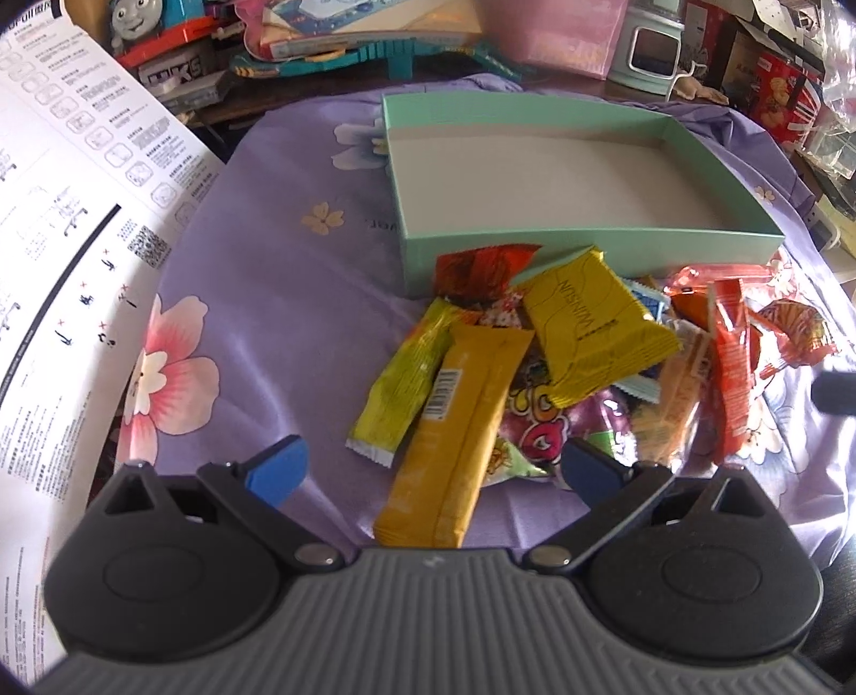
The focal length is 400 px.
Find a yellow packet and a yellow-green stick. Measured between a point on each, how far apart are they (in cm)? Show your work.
Yellow packet: pixel (594, 326), depth ≈ 19.5 cm
Yellow-green stick: pixel (402, 390), depth ≈ 22.2 cm
Offset in the image plane ≈ 10.7 cm
Depth offset = 22.2 − 19.5 = 2.7 cm
Straight-line distance = √(offset in the image plane² + depth offset²) = √(10.7² + 2.7²) = 11.0 cm
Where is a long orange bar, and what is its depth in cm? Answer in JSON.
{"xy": [459, 433], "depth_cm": 19.4}
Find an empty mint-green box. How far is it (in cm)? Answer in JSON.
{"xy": [586, 239], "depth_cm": 25.4}
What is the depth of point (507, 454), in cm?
19.7
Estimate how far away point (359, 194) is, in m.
0.35
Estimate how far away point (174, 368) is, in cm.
24.6
